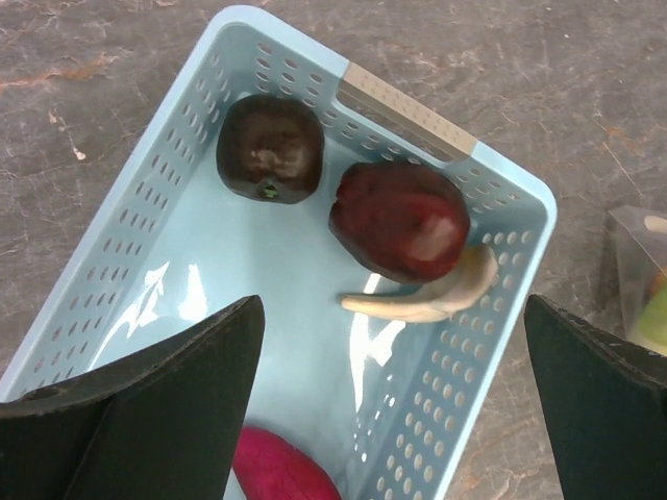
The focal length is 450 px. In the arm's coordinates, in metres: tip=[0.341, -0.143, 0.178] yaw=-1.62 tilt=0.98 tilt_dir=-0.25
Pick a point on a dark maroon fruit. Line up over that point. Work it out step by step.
Dark maroon fruit: pixel (271, 140)
Spot straight below the gripper: (327, 295)
Error right in the picture ≈ -0.039 m
Error up in the picture ≈ 0.086 m
Picture right, in the arm's axes = (cos(yaw), sin(yaw)) = (cos(-1.62), sin(-1.62)) = (-0.049, -0.999)
Picture up, in the arm's axes = (-sin(yaw), cos(yaw)) = (0.999, -0.049)
Move = error right × picture right + error up × picture up = -0.039 × (-0.049, -0.999) + 0.086 × (0.999, -0.049) = (0.088, 0.035) m
Goal = tip + move = (0.341, -0.143) + (0.088, 0.035) = (0.429, -0.108) m
Length of the move = √(0.088² + 0.035²) = 0.095 m
Lined up before the move (within 0.02 m)? 0.095 ≥ 0.02, so no
